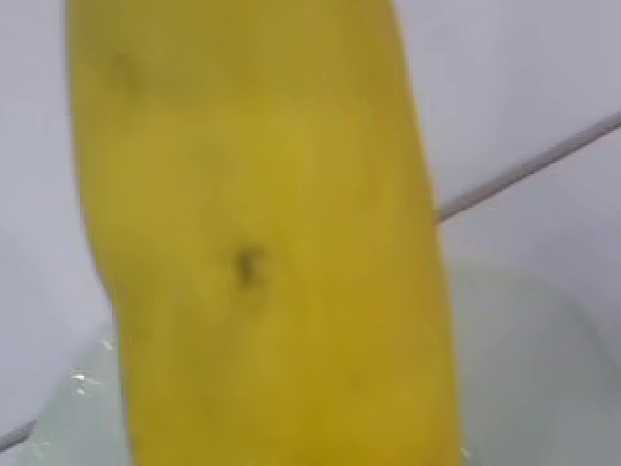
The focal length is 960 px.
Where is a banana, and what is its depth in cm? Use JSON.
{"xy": [255, 190], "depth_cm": 7.4}
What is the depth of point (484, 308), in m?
0.293
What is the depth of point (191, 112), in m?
0.074
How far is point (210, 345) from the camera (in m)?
0.077
